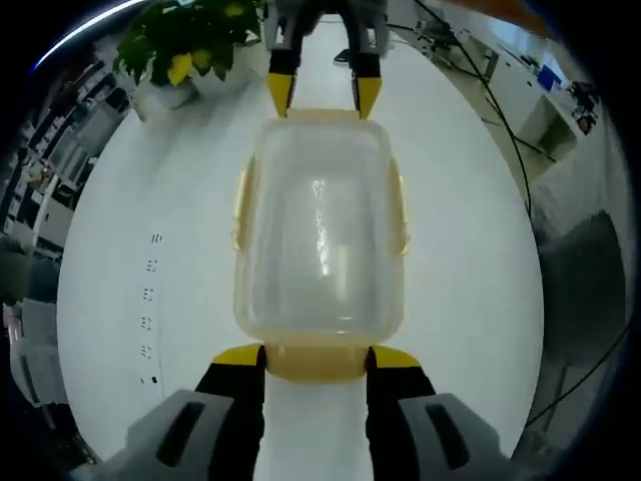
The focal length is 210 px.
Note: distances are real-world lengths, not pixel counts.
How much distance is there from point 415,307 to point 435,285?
1.38 inches

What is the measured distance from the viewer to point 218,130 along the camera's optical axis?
317 millimetres

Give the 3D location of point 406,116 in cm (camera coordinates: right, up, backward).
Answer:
(15.3, 22.7, -29.0)

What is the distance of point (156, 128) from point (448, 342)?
73.4 centimetres

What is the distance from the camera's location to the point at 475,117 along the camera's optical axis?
288 millimetres

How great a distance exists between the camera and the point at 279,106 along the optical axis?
148 millimetres

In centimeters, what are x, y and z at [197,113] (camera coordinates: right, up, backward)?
(-27.3, 30.7, -35.3)

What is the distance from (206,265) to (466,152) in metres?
0.424

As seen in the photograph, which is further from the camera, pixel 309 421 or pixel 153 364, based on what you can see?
pixel 153 364

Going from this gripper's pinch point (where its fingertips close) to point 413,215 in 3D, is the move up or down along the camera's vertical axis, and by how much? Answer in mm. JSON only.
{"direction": "up", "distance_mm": 89}

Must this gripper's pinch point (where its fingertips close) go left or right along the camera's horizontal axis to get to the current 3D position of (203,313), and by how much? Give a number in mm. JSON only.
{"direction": "left", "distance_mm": 133}

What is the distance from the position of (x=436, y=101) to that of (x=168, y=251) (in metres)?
0.552

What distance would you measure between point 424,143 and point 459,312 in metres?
0.246

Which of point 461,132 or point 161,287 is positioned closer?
point 161,287

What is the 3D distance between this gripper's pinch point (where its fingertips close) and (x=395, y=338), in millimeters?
118

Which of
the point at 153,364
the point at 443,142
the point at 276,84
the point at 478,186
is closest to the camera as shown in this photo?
the point at 276,84

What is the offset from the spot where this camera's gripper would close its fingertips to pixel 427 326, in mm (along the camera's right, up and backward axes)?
(121, -33, -71)

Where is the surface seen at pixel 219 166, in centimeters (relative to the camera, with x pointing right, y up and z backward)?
(-15.0, 12.6, -28.4)

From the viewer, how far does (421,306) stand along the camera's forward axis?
0.202 meters

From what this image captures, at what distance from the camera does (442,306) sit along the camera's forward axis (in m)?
0.199

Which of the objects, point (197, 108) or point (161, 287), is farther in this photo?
point (197, 108)

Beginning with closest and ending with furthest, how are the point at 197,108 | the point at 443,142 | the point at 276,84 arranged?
1. the point at 276,84
2. the point at 443,142
3. the point at 197,108

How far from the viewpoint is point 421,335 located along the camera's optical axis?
19.3 centimetres

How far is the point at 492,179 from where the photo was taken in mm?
241

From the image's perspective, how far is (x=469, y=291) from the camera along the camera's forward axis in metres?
0.200

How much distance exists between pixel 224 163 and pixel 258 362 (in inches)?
11.54

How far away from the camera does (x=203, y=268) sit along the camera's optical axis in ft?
0.774
